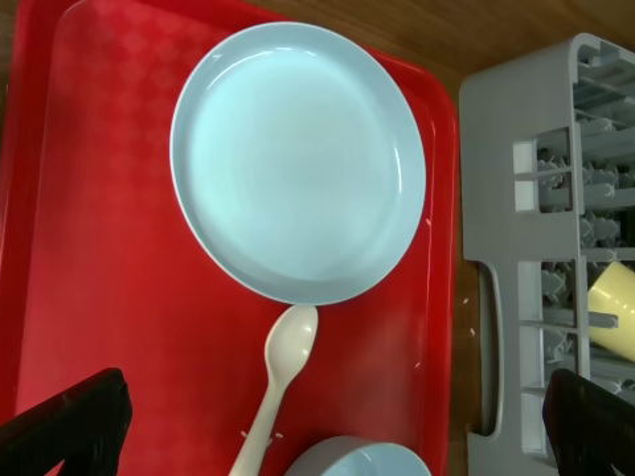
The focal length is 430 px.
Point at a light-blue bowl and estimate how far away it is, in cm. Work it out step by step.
Location: (296, 159)
Opposite edges: (252, 27), (343, 300)
Span in pixels = sqrt((343 - 252)^2 + (300 - 27)^2) = 288 px
True span ≈ 18.3 cm
Depth = focal length * true span / span in pixels = 430 * 18.3 / 288 = 27.3 cm
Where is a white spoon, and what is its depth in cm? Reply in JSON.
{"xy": [285, 351], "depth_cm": 27.7}
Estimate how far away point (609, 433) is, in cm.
7.3
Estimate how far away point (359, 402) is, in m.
0.316
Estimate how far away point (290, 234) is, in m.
0.290
